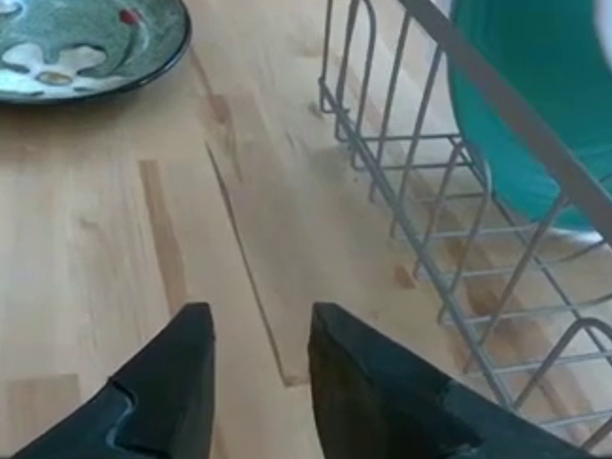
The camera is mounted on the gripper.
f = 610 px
Measured from the camera, the point at column 208, row 36 is eighteen inches away.
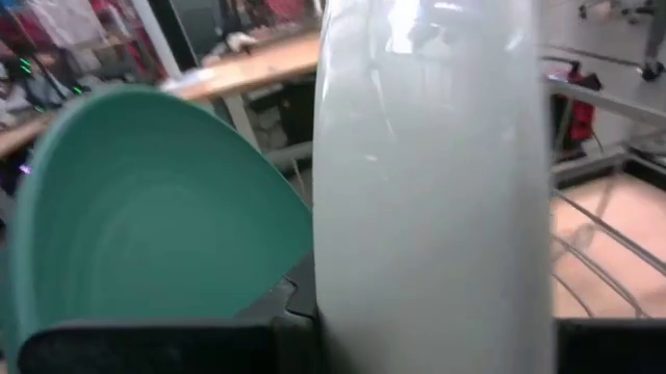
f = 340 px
Measured from the camera, the point at column 561, row 47 is one hundred seventeen inches away.
